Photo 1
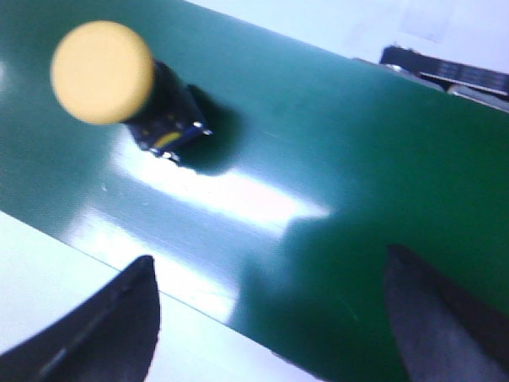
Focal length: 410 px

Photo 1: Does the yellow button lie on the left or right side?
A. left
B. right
A.

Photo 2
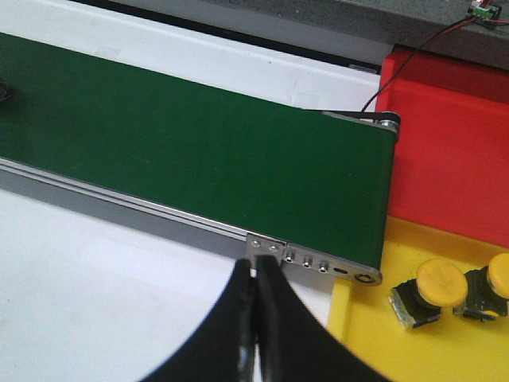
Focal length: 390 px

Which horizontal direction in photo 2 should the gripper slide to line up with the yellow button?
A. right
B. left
A.

